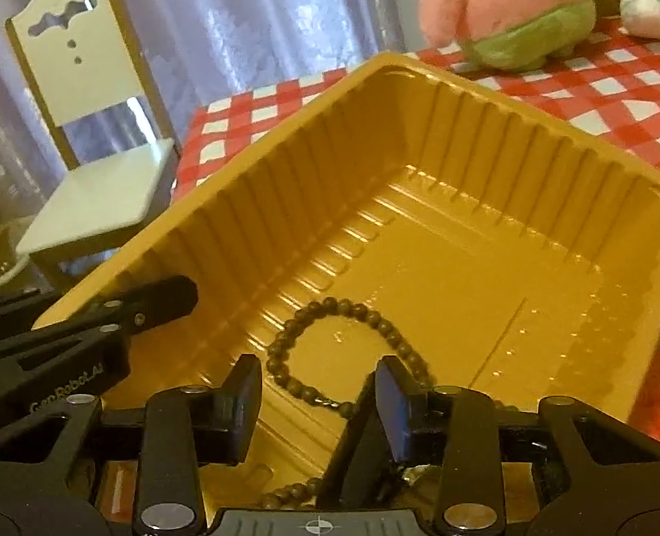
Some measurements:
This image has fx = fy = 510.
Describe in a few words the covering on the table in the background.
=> A red and white checkered tablecloth.
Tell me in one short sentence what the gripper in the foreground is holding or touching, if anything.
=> A dark, elongated object is between or just beyond the gripper's fingers, but it isn't clear whether they are touching it.
How far is the spot at pixel column 56, row 16 from where the picture was taken?
=> 1146 mm
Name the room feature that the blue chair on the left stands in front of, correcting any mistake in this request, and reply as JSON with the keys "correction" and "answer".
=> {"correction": "The chair on the left is not blue; it is a pale cream or whitish color.", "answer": "a curtain"}
